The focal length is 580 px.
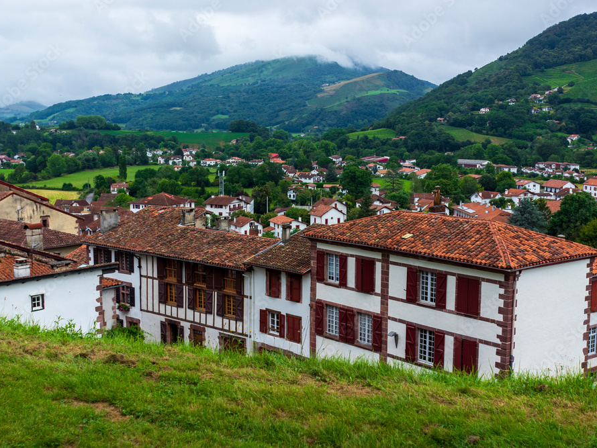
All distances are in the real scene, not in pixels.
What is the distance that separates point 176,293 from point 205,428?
2017 centimetres

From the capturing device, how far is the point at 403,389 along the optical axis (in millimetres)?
8400

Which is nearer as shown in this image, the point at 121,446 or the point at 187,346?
the point at 121,446

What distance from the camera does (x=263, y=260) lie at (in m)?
23.9

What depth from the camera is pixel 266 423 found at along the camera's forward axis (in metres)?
7.27

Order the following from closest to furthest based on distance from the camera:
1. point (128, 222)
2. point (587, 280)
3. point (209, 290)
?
point (587, 280), point (209, 290), point (128, 222)

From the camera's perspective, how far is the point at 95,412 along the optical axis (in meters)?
7.49

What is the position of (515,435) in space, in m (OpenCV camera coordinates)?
(2.60, 2.54, 6.97)

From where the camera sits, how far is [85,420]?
722 cm

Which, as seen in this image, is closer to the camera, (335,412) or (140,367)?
(335,412)

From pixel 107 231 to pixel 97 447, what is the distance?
996 inches

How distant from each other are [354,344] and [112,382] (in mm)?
13623

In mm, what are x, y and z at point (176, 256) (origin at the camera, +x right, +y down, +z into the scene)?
(-5481, 1457, 25909)

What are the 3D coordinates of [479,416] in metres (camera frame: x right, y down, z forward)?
(2.35, 2.49, 7.53)

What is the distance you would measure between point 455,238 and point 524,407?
454 inches

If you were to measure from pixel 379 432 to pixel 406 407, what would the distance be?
815 mm

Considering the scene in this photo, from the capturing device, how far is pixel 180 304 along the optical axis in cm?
2674

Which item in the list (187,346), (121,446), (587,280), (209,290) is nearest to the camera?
(121,446)

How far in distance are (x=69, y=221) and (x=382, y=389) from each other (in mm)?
33464

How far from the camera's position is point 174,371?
9086 millimetres

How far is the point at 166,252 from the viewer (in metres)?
26.6

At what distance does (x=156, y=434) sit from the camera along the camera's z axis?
6.93 meters

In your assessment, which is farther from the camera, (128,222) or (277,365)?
(128,222)
